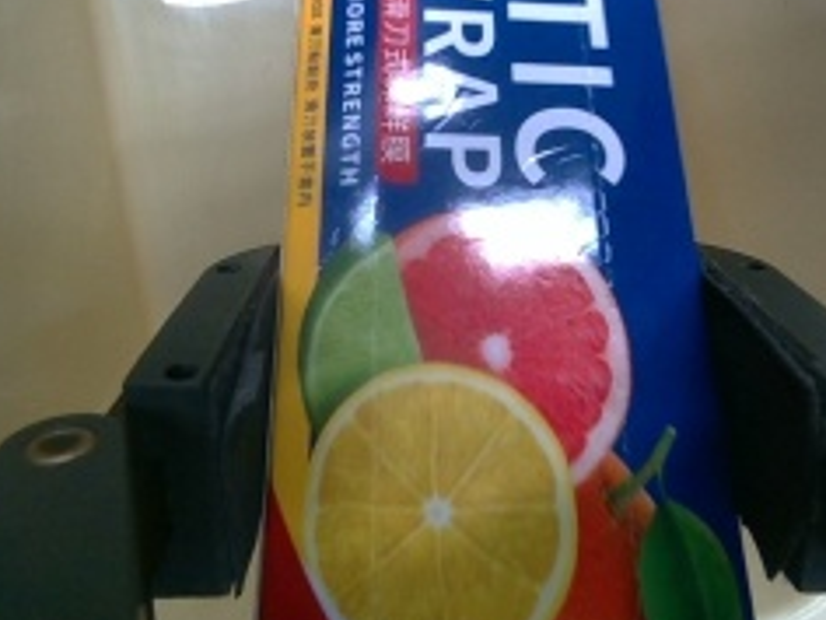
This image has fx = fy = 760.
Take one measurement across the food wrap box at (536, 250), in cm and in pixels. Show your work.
Actual size ≈ 4.9 cm
Endpoints: (285, 250), (694, 250)
Size in the image = 694 - 285 = 409 px
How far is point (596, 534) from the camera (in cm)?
8.0
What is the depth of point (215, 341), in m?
0.078
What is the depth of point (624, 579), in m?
0.079
